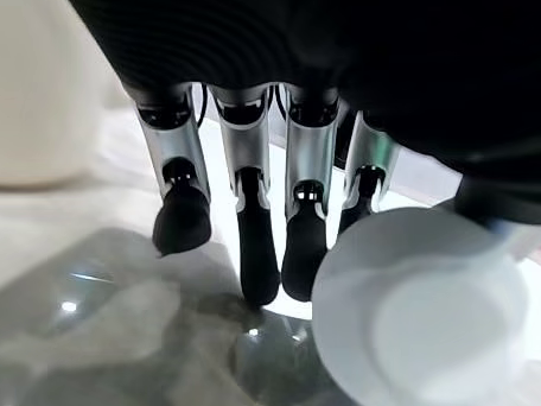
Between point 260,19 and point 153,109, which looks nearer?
point 260,19

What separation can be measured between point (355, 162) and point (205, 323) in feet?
0.340

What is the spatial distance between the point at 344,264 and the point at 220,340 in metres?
0.083

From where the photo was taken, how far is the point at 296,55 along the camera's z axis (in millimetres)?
78

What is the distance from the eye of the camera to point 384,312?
0.385 feet

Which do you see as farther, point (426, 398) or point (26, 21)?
point (26, 21)

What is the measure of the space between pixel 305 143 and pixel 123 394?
4.79 inches

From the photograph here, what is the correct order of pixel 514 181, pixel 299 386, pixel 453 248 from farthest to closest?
1. pixel 299 386
2. pixel 453 248
3. pixel 514 181

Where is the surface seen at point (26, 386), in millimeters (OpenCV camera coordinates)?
(-92, 69, 137)

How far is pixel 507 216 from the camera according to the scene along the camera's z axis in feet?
0.350

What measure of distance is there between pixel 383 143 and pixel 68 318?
0.502 feet

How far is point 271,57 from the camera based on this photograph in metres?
0.081

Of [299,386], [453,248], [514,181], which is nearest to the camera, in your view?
[514,181]

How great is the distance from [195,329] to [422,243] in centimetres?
11.4

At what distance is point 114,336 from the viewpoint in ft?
0.533

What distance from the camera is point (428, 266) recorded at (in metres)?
0.112

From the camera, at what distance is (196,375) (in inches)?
6.25

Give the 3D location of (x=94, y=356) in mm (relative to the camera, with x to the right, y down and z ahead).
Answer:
(-74, 65, 153)

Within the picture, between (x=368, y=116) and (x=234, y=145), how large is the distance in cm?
7.9

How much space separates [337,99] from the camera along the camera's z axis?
0.401 feet

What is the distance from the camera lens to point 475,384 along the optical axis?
0.375ft

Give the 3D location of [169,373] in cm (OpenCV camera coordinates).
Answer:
(-4.4, 7.4, 15.6)

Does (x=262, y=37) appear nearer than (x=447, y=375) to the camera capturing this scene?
Yes
